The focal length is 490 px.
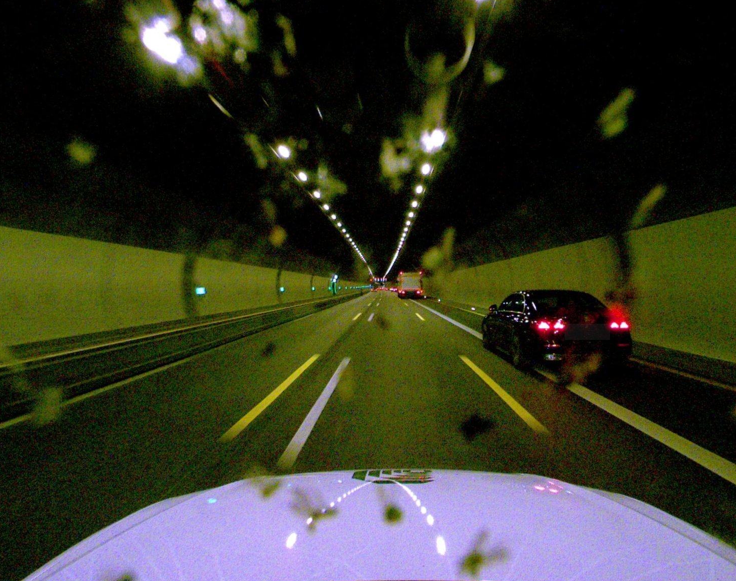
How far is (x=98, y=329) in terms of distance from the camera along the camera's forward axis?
16.8 metres

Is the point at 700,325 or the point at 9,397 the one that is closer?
the point at 9,397

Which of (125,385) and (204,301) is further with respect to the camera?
(204,301)

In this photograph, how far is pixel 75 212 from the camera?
15072mm

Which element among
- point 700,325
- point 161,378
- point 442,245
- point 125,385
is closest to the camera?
point 125,385

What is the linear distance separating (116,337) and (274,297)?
27.1 m

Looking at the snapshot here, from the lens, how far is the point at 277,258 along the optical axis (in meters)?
41.9

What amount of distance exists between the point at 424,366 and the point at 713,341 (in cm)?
608

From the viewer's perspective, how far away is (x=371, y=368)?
910cm

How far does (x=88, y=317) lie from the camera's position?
16409 mm

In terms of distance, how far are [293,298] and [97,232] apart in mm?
34623

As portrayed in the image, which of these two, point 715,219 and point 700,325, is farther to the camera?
point 700,325

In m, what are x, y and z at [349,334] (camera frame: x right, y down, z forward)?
(-0.58, 1.40, 15.93)

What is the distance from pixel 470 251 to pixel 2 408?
3206cm

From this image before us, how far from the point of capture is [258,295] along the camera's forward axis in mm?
37503

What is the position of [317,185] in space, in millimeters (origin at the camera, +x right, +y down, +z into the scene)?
(-3051, -6384, 30051)

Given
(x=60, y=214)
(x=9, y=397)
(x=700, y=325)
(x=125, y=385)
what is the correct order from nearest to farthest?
(x=9, y=397)
(x=125, y=385)
(x=700, y=325)
(x=60, y=214)

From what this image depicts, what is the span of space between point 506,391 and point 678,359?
180 inches

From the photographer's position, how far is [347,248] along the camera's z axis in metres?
71.4

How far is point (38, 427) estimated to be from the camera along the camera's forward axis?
569 centimetres

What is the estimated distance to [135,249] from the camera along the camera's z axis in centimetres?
1921

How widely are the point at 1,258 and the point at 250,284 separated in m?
22.8

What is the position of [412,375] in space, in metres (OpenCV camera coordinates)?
(0.77, 1.43, 8.37)
